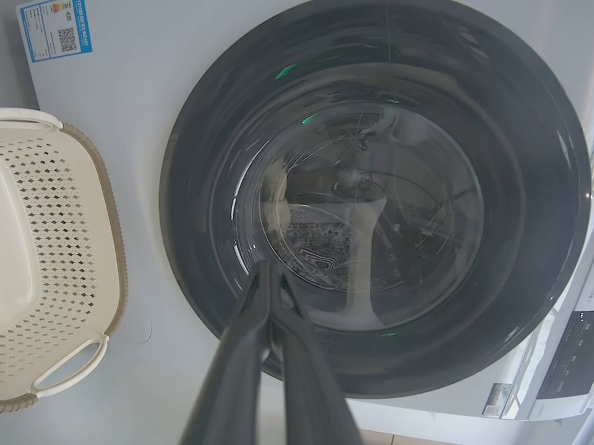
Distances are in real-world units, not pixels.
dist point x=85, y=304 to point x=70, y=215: 115 millimetres
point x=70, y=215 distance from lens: 351 millimetres
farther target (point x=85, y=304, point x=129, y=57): Point x=85, y=304
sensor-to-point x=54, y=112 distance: 321 millimetres
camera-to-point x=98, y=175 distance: 330 millimetres
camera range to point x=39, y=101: 317 millimetres
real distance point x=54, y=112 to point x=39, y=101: 21 millimetres
